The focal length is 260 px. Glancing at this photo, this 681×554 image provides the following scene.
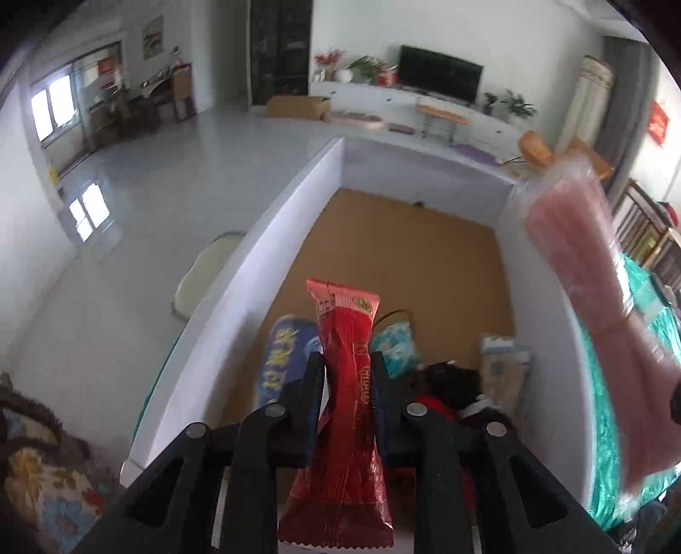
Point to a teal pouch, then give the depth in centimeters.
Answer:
(396, 345), 21.4 centimeters

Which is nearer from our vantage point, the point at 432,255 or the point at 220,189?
the point at 432,255

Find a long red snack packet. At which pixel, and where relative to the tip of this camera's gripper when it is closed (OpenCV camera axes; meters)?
[347, 384], offset (0.002, 0.001, -0.032)

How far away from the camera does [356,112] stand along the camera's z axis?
2362 mm

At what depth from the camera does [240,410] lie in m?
0.197

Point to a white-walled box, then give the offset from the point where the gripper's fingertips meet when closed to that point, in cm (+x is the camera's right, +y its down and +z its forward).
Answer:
[273,239], offset (-6.2, -8.2, 9.4)

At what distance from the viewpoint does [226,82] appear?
256.1 cm

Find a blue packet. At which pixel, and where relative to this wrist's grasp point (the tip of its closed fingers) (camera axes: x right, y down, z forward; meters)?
(281, 354), offset (-0.047, 0.012, 0.061)

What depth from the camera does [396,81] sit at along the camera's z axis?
2079 millimetres

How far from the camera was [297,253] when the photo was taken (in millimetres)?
319

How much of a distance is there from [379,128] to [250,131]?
1266 millimetres

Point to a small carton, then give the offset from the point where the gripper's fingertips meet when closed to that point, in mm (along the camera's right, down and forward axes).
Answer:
[505, 362], offset (164, 36, 91)

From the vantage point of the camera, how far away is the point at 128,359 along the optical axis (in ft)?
2.588

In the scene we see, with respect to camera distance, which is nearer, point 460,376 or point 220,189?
point 460,376

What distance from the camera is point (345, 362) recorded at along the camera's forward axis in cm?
10.7

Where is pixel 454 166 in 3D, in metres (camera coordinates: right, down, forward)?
(0.170, -0.193, 0.342)

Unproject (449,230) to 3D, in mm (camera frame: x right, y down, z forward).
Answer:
(167, -97, 379)

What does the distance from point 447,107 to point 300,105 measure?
1.503 meters

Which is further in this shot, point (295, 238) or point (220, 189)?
point (220, 189)

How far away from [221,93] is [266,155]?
7.863 ft

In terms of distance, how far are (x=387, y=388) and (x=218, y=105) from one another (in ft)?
14.583

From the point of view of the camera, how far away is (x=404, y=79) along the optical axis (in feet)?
6.662
